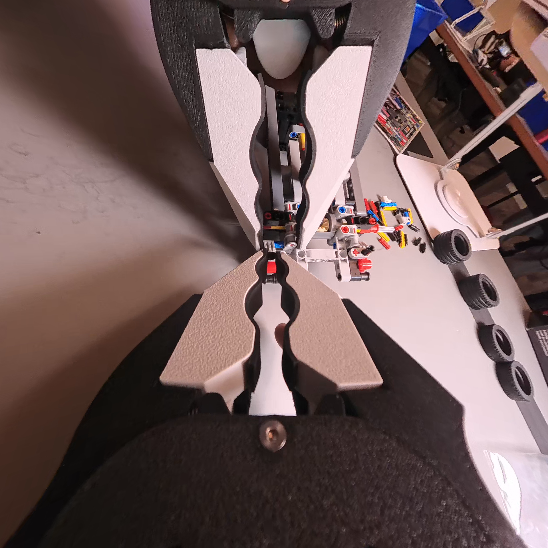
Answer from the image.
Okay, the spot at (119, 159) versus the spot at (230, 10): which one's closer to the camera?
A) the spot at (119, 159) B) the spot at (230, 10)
B
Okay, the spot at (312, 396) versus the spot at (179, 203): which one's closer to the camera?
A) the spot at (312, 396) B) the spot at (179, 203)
A
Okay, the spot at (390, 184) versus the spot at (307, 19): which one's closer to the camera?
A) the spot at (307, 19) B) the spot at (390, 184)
A
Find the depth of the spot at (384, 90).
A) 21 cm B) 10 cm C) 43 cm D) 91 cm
B
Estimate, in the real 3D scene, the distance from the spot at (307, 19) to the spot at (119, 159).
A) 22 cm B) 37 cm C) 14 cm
C
